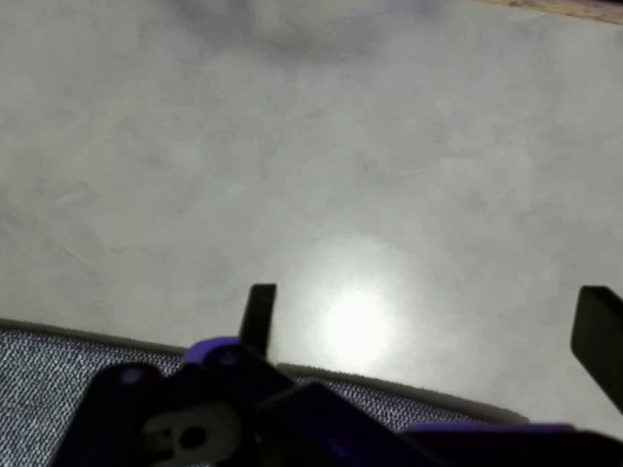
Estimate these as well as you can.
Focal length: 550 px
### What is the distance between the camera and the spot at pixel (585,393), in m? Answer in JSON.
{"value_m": 0.381}

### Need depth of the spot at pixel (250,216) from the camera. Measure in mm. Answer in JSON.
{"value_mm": 347}

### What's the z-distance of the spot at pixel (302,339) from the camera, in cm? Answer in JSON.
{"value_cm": 37.0}

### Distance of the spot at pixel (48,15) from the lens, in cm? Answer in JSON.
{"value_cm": 31.7}

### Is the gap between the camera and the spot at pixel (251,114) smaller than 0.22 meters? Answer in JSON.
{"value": false}

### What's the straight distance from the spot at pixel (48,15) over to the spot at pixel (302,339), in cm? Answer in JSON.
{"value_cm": 24.8}

